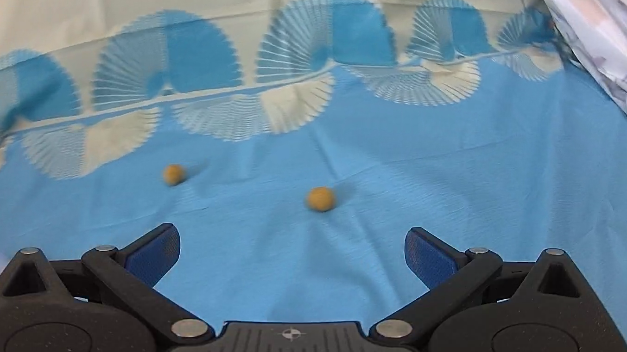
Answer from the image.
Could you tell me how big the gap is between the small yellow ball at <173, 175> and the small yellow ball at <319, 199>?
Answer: 154 millimetres
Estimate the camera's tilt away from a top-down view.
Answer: 48 degrees
